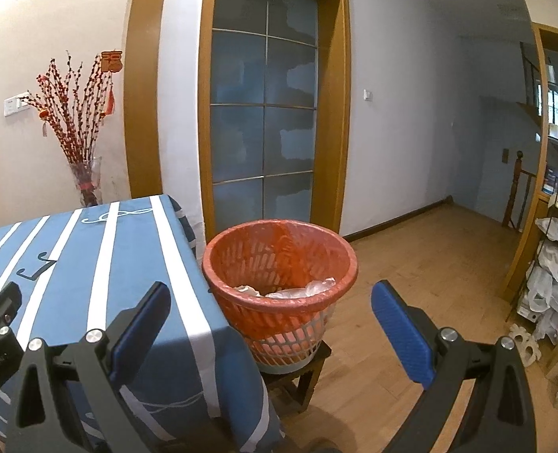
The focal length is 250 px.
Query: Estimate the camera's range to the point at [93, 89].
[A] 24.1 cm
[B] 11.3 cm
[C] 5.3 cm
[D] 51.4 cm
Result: [D] 51.4 cm
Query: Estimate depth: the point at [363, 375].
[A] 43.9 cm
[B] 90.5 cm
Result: [B] 90.5 cm
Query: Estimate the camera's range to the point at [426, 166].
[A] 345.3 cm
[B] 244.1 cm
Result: [B] 244.1 cm
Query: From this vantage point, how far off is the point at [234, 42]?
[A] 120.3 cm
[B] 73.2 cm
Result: [A] 120.3 cm
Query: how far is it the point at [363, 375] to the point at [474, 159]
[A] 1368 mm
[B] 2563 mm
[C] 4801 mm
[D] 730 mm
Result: [C] 4801 mm
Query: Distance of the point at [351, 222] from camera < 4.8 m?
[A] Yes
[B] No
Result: [A] Yes
